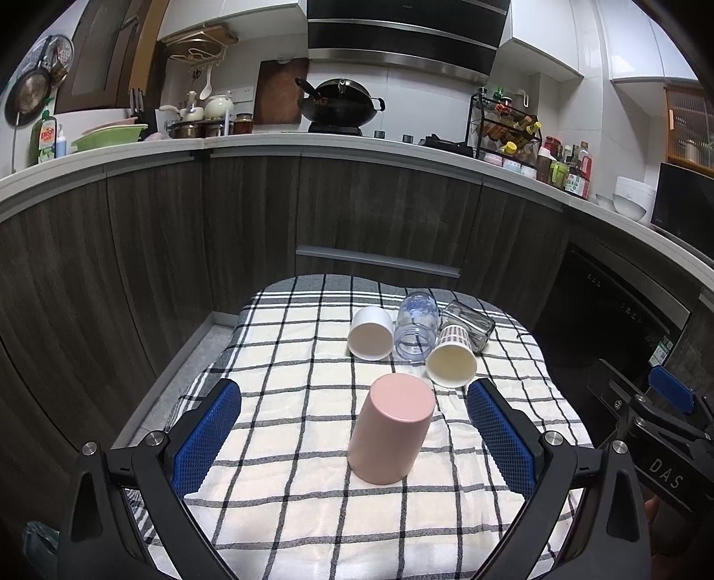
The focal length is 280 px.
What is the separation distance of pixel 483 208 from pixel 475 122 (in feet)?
2.089

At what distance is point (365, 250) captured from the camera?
3.068ft

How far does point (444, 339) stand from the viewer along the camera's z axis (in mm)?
382

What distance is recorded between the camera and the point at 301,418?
30.4 centimetres

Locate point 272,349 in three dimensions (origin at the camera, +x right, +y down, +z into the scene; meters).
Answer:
(-0.125, 0.070, 0.404)

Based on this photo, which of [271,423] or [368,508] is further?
[271,423]

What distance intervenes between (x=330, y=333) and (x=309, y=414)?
0.552 ft

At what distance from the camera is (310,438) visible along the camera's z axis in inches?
11.08

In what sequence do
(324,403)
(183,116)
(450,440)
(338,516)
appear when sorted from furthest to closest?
(183,116)
(324,403)
(450,440)
(338,516)

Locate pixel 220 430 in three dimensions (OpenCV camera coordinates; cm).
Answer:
(-4.9, 4.7, 8.5)

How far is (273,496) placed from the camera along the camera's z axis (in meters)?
0.211

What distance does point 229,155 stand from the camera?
779 mm

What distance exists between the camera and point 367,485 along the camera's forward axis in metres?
0.237

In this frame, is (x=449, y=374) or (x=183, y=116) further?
(x=183, y=116)

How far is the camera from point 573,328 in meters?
0.731

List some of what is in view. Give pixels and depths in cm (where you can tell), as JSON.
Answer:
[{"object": "patterned paper cup", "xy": [451, 357], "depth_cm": 36.3}, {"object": "pink cup", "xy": [391, 428], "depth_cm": 20.1}, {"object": "glass jar", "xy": [469, 324]}, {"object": "clear plastic bottle", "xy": [417, 326]}, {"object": "white cup", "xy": [371, 333], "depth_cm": 39.1}, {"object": "checked cloth", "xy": [290, 513], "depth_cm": 19.8}]

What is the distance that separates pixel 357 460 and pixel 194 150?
3.304 feet

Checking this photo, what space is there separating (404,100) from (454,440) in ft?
4.719
